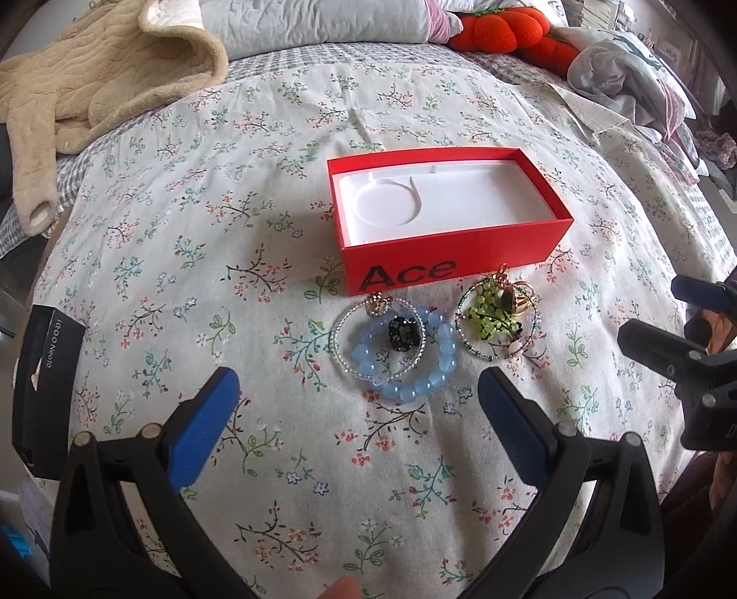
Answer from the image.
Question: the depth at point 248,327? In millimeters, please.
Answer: 201 mm

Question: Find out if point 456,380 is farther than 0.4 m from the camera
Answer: No

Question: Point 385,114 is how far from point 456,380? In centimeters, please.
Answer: 36.5 cm

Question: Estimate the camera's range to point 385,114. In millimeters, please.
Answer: 355 mm

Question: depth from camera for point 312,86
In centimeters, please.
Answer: 35.4 cm

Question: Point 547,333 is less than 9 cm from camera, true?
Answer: No

